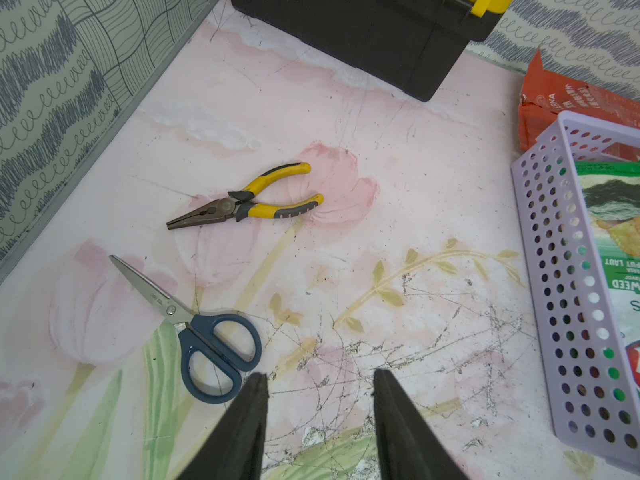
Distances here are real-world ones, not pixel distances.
Euclidean distance the point at [233, 169] to the point at [349, 428] = 27.5 cm
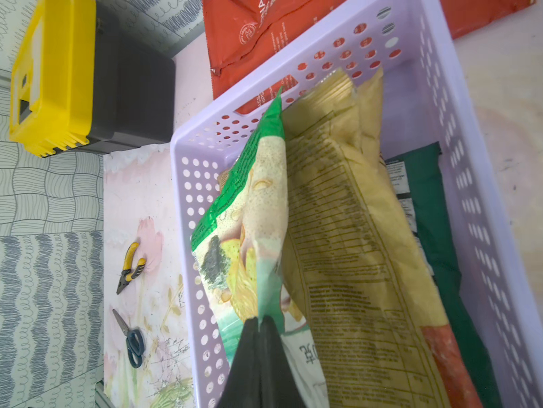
Euclidean distance the point at [335, 237] to the point at [342, 187] = 3.0 cm
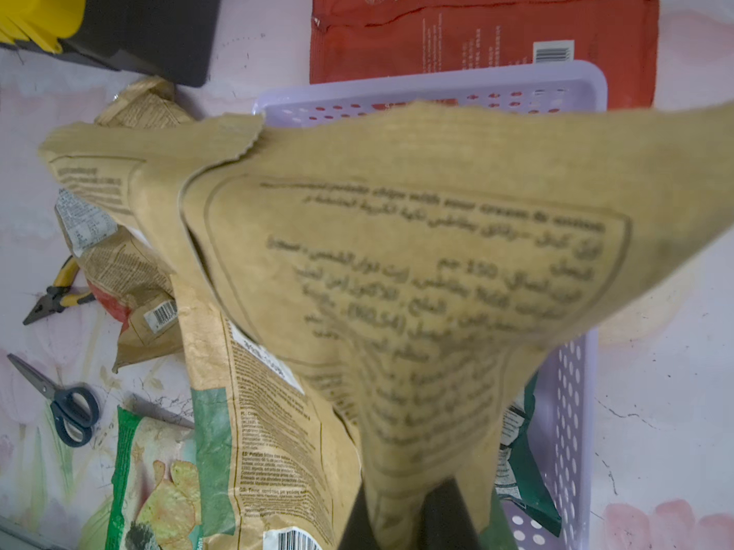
Euclidean distance the point at [697, 101] to the point at [133, 504] = 66.5 cm
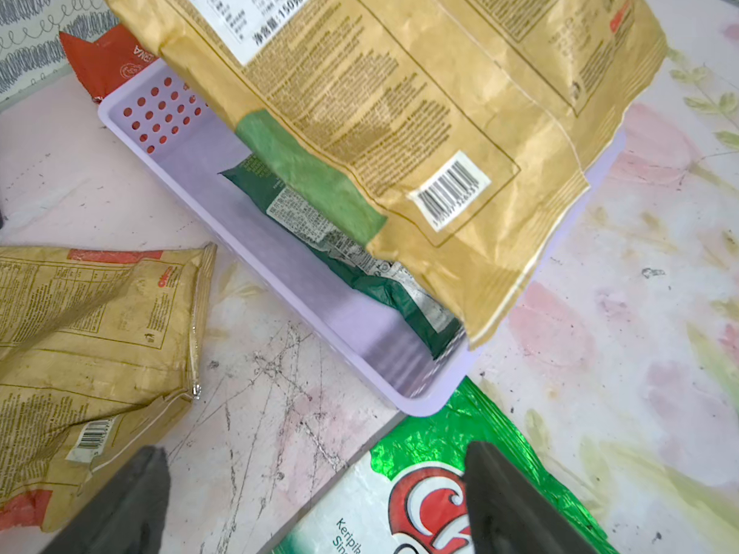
Euclidean distance the point at [366, 180] to the point at [606, 192] = 31.5 cm
